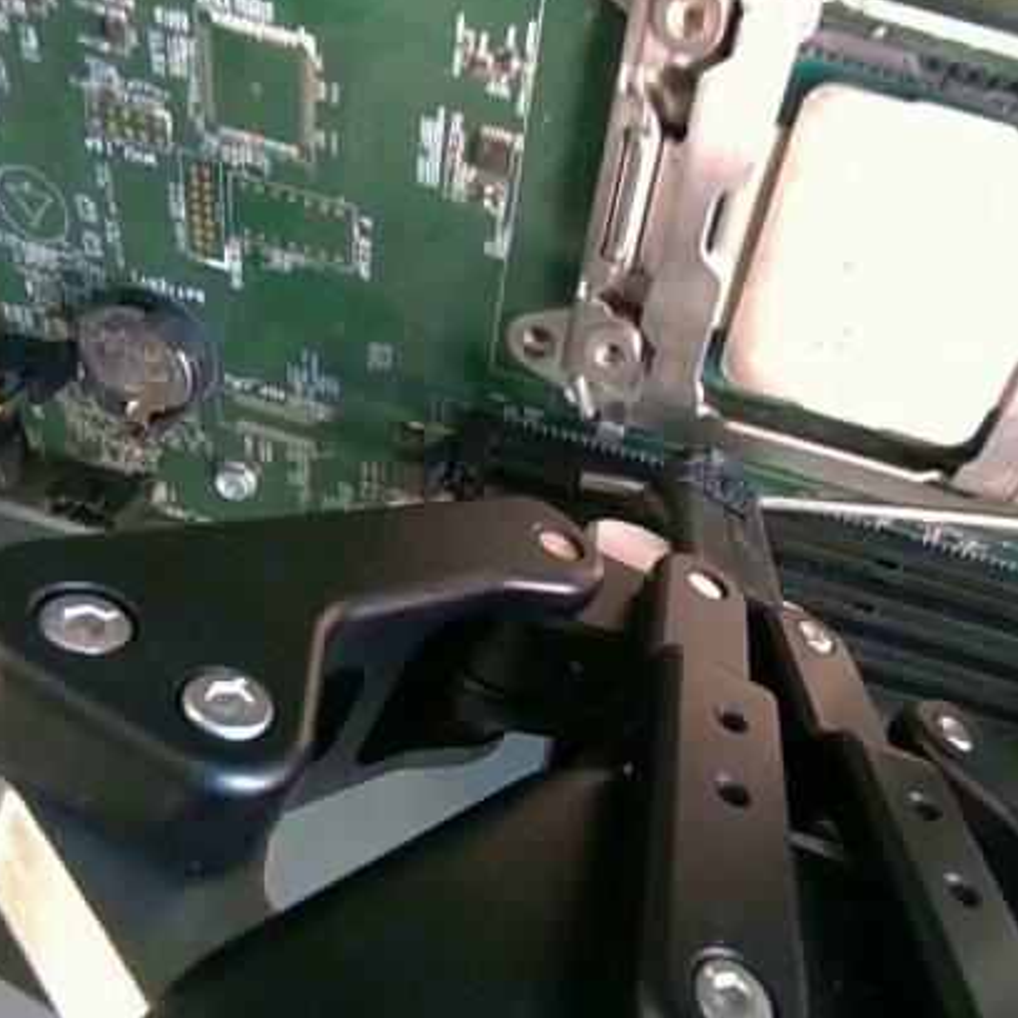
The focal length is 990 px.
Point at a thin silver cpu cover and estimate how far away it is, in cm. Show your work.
Position in the image: (926, 230)
Edges: (874, 427), (968, 116)
Span in the image = sqrt((968 - 874)**2 + (427 - 116)**2) = 325 px
Real span ~ 4.2 cm
Distance from the camera = focal length * real span / span in the image = 990 * 4.2 / 325 = 12.8 cm
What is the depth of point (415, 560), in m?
0.100
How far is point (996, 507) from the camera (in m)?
0.156
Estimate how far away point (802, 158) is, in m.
0.121
